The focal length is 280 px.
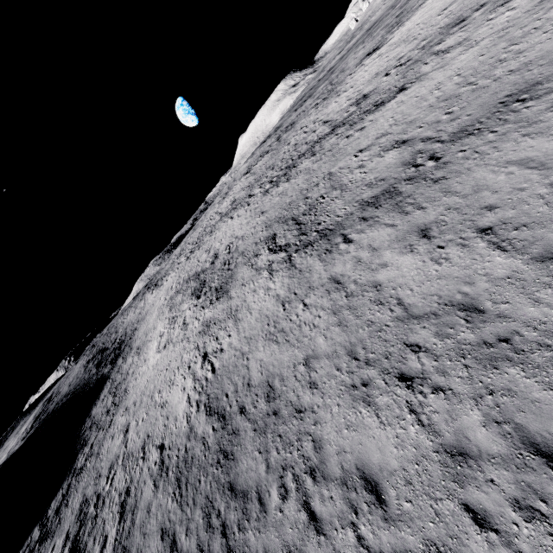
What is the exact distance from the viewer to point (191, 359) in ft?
67.0

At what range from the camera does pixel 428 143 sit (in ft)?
48.8

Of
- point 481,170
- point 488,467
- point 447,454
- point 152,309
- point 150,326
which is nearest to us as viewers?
point 488,467

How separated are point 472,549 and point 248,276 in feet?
60.7

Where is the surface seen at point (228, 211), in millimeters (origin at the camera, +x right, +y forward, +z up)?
(-8466, 48812, 11517)

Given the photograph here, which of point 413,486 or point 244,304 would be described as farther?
point 244,304

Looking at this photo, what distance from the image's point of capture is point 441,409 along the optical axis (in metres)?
7.37

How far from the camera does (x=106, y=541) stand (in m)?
14.5

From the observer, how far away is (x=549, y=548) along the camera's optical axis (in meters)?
4.98

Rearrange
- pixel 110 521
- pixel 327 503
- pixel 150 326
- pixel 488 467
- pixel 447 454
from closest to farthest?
pixel 488 467
pixel 447 454
pixel 327 503
pixel 110 521
pixel 150 326

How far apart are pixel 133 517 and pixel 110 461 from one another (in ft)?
27.9

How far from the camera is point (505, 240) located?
883 cm

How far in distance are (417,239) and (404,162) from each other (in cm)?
642

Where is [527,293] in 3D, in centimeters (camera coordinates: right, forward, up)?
(687, 756, -46)

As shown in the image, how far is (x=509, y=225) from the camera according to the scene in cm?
905

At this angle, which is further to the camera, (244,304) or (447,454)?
(244,304)

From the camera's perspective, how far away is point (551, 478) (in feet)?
17.8

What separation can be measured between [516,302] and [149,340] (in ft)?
126

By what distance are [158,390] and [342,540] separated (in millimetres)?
18514

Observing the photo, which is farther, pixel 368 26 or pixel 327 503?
pixel 368 26

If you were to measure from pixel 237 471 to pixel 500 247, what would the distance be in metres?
12.4

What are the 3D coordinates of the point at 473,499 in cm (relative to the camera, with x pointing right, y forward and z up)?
(426, 599, -484)

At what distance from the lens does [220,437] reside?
12.8 meters
